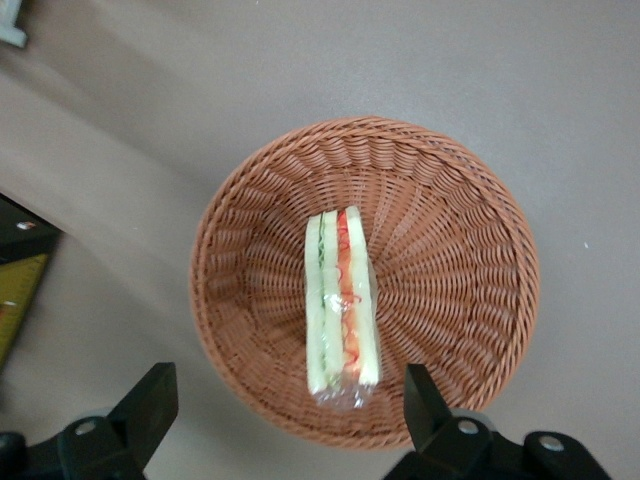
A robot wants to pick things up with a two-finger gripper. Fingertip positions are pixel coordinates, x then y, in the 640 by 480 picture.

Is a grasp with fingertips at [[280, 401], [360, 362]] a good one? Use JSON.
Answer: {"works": false, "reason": "finger_hits_object"}

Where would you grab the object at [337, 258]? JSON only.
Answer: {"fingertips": [[297, 323], [388, 335]]}

